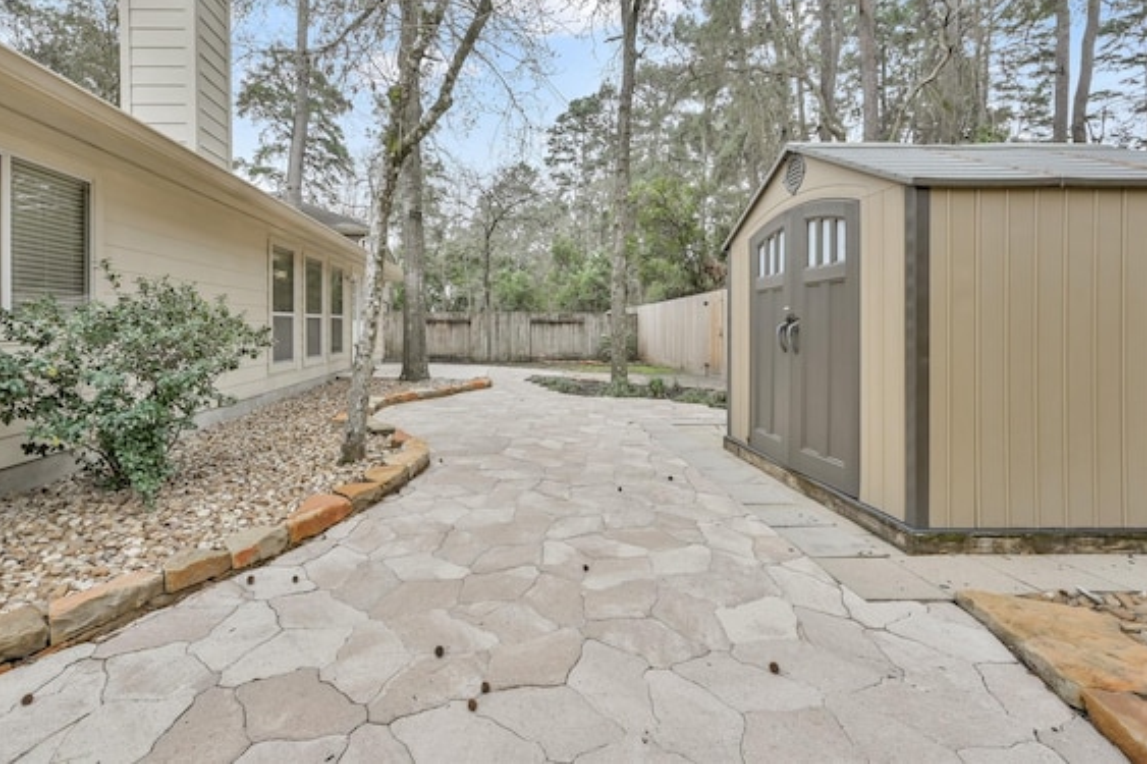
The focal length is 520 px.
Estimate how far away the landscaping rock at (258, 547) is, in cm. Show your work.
Edge pixels: (230, 554), (288, 537)
Actual size ≈ 27.2 cm
Apparent size = √((288 − 230)² + (554 − 537)²) = 60 px
Distance = focal length × actual size ÷ apparent size = 520 × 27.2 ÷ 60 = 235.7 cm
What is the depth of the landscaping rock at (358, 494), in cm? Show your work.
Edge pixels: (333, 490), (384, 490)
Actual size ≈ 28.8 cm
Apparent size = 384 − 333 = 51 px
Distance = focal length × actual size ÷ apparent size = 520 × 28.8 ÷ 51 = 293.6 cm
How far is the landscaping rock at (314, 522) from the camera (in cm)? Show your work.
Edge pixels: (289, 541), (351, 502)
Actual size ≈ 36.8 cm
Apparent size = √((351 − 289)² + (541 − 502)²) = 73 px
Distance = focal length × actual size ÷ apparent size = 520 × 36.8 ÷ 73 = 262.1 cm
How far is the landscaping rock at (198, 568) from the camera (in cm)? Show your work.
Edge pixels: (163, 579), (231, 556)
Actual size ≈ 28.6 cm
Apparent size = √((231 − 163)² + (579 − 556)²) = 72 px
Distance = focal length × actual size ÷ apparent size = 520 × 28.6 ÷ 72 = 206.6 cm
